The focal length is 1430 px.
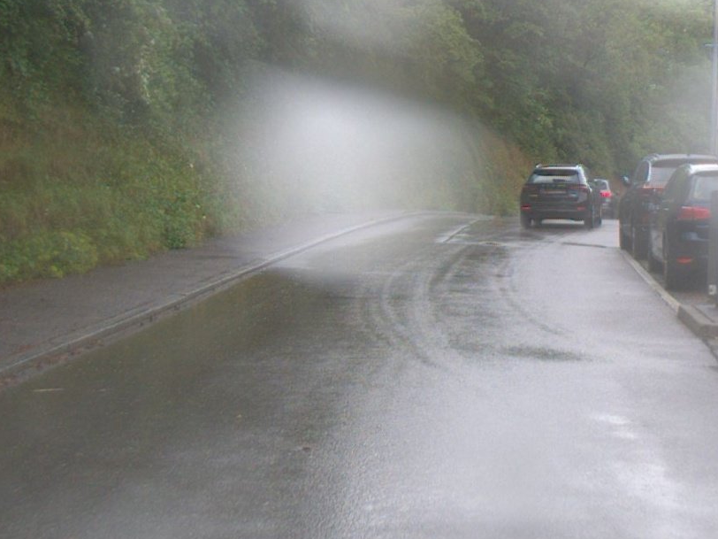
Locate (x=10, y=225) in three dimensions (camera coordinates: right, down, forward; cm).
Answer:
(-370, -46, 1575)

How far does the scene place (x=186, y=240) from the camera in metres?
20.9

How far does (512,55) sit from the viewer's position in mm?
71810

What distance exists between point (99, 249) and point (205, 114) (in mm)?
9091

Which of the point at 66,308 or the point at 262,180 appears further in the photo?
the point at 262,180

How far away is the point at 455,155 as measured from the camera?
61782mm

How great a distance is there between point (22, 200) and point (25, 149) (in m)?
1.02

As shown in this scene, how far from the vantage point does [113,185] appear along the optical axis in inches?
759

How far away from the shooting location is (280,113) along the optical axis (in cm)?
3470

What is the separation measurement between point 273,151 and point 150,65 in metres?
8.88

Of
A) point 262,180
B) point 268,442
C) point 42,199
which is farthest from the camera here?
point 262,180

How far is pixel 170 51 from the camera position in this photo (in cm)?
2313

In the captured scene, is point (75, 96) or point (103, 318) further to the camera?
point (75, 96)

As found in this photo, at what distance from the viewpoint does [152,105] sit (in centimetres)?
2180

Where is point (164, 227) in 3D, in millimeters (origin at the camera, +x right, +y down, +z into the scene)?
(-2627, -565, 19799)

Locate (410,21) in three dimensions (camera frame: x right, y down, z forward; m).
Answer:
(2.20, -10.22, 61.60)

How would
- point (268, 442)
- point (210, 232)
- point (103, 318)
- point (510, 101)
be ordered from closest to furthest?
point (268, 442)
point (103, 318)
point (210, 232)
point (510, 101)

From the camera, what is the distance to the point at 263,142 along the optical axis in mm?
30527

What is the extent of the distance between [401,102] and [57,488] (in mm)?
44237

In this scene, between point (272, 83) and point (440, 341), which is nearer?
point (440, 341)

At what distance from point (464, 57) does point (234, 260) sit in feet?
150

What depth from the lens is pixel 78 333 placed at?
11835 millimetres

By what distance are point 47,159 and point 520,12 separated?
56.9m
